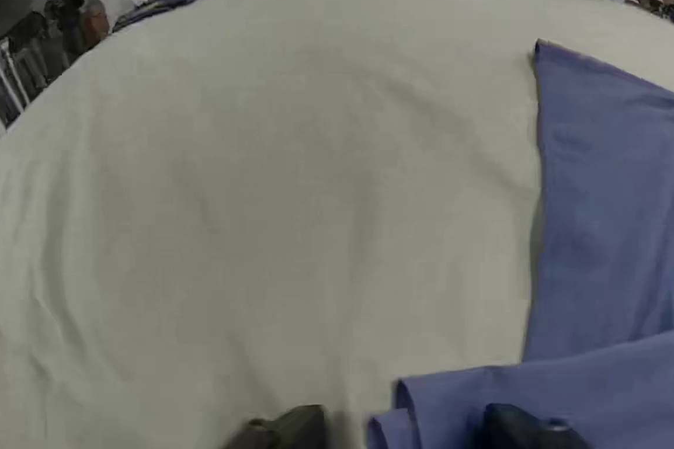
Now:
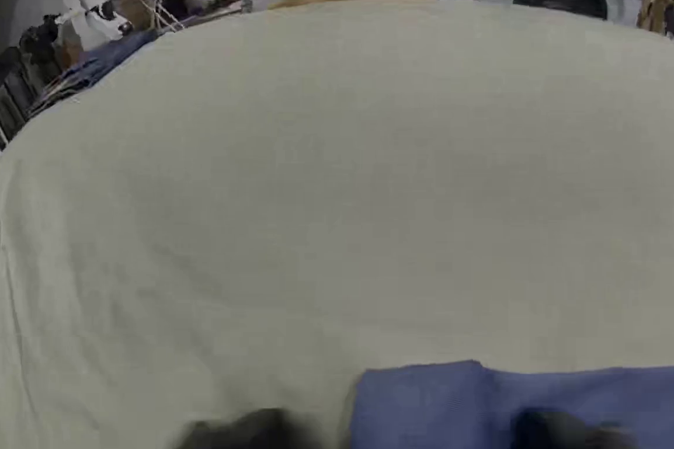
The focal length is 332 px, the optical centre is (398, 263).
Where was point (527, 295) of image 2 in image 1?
[499, 46]
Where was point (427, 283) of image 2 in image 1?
[456, 39]
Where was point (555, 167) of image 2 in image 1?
[517, 27]
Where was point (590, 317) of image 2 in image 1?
[529, 55]
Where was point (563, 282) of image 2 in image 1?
[516, 47]
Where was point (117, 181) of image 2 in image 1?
[266, 22]
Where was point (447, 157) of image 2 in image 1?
[462, 19]
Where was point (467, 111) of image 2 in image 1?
[473, 10]
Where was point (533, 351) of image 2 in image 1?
[502, 55]
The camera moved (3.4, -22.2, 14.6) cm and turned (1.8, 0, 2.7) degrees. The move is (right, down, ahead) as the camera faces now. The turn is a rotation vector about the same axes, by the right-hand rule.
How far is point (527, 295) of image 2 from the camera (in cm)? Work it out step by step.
Match in image 1: (499, 46)
Lens distortion: too large to triangulate
Depth by eye ≈ 13.3 cm
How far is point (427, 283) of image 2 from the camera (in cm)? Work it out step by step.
Match in image 1: (456, 39)
Lens distortion: too large to triangulate
Depth by eye ≈ 13.7 cm
